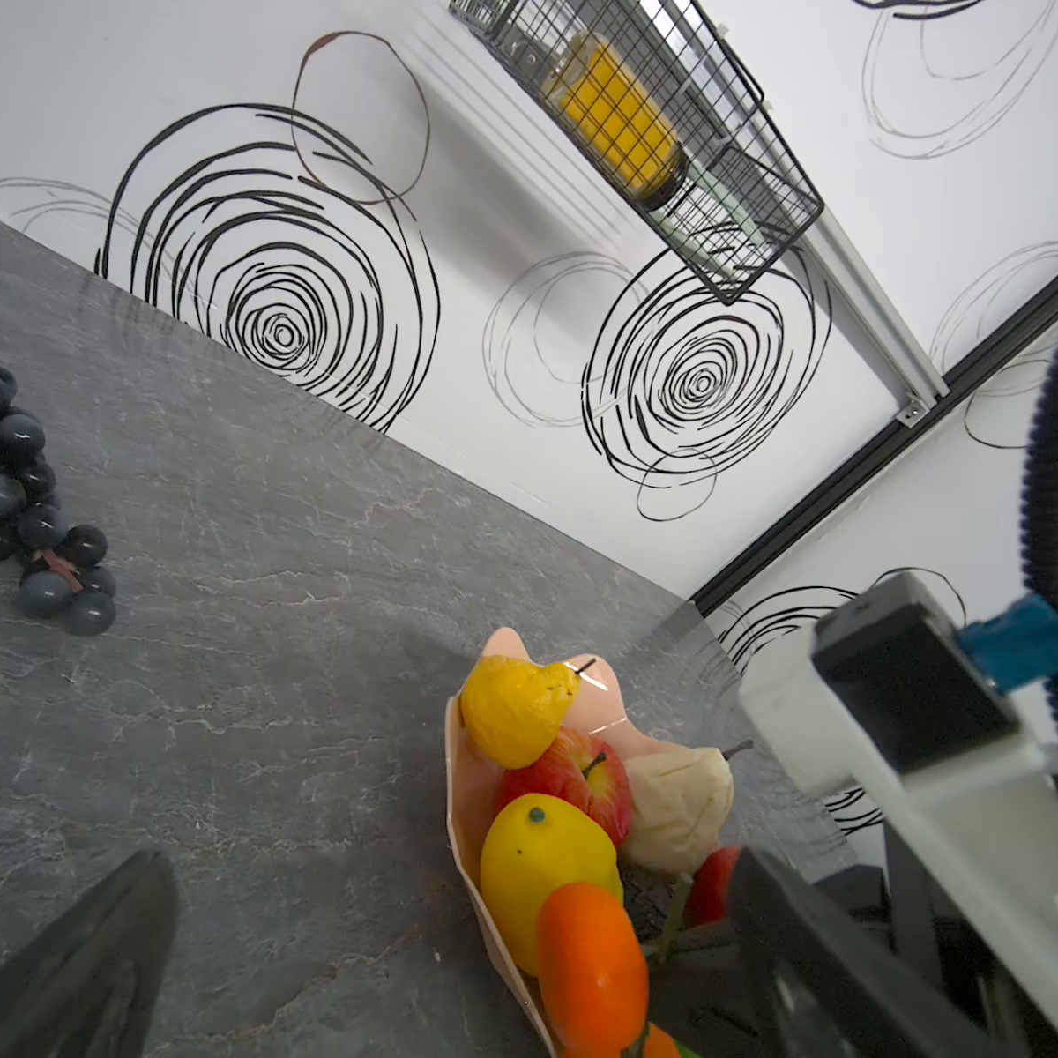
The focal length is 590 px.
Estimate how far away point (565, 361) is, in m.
0.687
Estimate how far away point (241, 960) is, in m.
0.224
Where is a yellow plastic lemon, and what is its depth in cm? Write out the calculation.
Pixel: (545, 846)
Edge pixels: (491, 915), (599, 825)
Size in pixels = √((599 - 491)² + (915 - 825)²) = 141 px
Physical size ≈ 5.8 cm
Distance from the camera = focal length × physical size / size in pixels = 590 × 5.8 / 141 = 24.3 cm
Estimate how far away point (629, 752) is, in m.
0.407
